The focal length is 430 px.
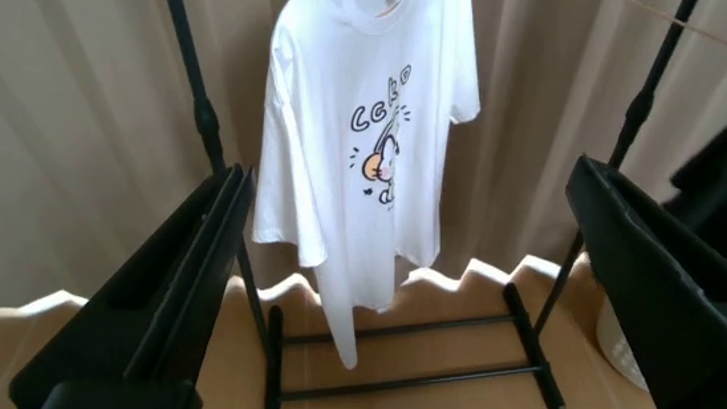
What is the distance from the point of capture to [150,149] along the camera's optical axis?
1025 millimetres

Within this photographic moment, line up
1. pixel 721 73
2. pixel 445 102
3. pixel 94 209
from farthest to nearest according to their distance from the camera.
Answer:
pixel 94 209
pixel 721 73
pixel 445 102

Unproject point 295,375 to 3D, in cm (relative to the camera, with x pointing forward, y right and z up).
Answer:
(125.3, -19.2, -48.3)

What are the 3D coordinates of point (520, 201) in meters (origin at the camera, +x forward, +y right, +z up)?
(1.217, 0.447, 0.011)

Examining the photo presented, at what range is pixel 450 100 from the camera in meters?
0.819

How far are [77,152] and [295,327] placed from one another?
760 mm

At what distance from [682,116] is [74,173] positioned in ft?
5.004

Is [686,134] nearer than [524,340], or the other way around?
[686,134]

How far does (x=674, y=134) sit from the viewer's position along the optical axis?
3.635ft

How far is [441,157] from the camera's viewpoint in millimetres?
899

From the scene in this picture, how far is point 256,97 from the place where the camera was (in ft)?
3.062

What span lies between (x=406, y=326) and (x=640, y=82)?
2.995ft

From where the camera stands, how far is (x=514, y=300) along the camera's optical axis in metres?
1.385

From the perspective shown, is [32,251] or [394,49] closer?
[394,49]

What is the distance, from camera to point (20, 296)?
1404mm

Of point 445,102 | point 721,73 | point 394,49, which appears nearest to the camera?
point 394,49

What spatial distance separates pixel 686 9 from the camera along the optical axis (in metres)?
0.598

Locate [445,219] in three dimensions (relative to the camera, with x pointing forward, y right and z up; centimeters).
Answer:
(125.4, 23.8, -4.2)

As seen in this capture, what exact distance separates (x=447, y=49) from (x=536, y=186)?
0.573 metres

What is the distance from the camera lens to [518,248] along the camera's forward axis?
4.404 feet

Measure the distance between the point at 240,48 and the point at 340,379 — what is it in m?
0.905

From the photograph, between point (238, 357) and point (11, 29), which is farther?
point (238, 357)

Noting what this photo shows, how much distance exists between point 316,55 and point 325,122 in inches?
3.56
